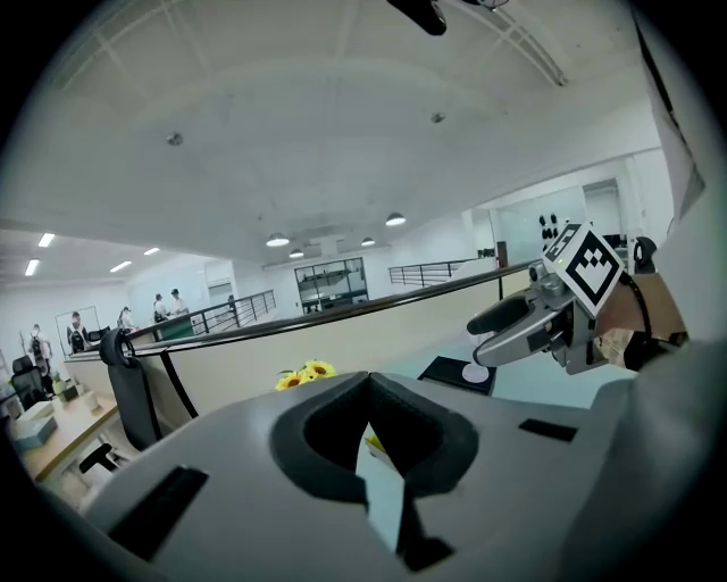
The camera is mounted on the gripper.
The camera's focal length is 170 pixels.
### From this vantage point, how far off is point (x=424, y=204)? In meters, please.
4.747 m.

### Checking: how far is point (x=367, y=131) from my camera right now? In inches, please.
93.3 in.

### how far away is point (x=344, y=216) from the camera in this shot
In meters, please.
5.695 m.

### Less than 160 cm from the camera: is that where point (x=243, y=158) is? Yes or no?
No.

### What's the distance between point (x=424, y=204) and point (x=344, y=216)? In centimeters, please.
267.7 cm.

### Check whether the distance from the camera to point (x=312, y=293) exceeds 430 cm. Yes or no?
Yes.

